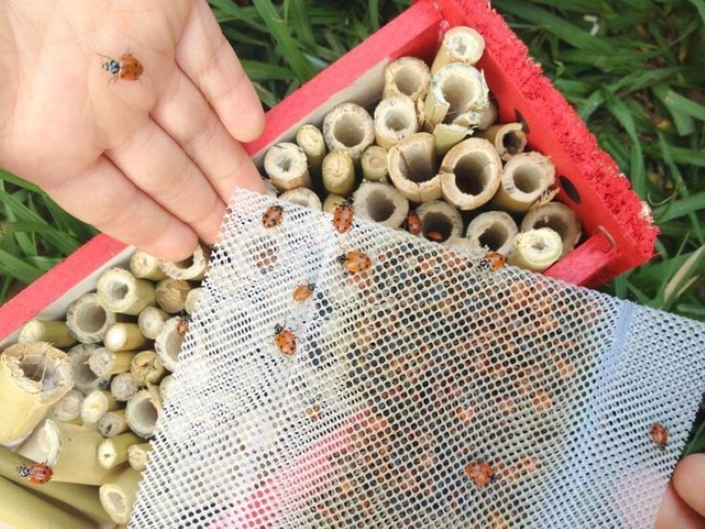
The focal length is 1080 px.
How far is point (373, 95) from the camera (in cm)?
27.7
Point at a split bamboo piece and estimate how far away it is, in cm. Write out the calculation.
Location: (471, 174)
Edge pixels: (459, 208), (481, 138)
Span in pixels = √((481 - 459)² + (208 - 138)²) = 73 px
Physical span ≈ 1.7 cm
Depth = focal length · physical span / span in pixels = 1080 · 1.7 / 73 = 25.2 cm
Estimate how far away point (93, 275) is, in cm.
26.7
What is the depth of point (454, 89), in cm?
26.0
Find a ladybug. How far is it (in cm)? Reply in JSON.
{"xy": [123, 67], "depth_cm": 23.9}
